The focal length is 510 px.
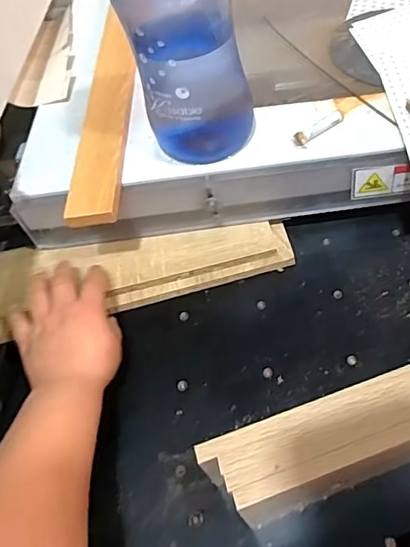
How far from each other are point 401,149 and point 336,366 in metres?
0.23

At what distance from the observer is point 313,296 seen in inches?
21.32

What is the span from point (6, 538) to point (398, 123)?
0.48m

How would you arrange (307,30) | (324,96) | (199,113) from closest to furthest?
(199,113)
(324,96)
(307,30)

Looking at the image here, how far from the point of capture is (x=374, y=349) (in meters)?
0.50

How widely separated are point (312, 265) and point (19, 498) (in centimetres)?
33.5

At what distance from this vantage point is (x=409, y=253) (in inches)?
21.45

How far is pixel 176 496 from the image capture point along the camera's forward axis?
1.537ft

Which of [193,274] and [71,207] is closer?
[71,207]

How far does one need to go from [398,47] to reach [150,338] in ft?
1.50

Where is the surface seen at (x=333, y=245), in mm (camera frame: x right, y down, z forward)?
(150, -35, 570)

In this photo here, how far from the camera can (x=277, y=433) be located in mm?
383

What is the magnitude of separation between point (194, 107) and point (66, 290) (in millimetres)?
212

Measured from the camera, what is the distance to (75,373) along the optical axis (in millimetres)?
453

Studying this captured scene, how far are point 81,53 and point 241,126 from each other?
302mm

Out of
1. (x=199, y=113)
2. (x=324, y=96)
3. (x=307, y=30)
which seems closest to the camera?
(x=199, y=113)

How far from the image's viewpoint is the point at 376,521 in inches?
16.50

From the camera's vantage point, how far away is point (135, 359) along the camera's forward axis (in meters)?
0.55

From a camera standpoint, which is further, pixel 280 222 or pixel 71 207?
pixel 280 222

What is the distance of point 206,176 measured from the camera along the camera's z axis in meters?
0.53

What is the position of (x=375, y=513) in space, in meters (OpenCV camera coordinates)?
(0.141, 0.190, 0.422)

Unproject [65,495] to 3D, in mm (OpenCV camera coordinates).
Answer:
(-88, 143, 390)

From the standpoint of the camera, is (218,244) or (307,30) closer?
(218,244)
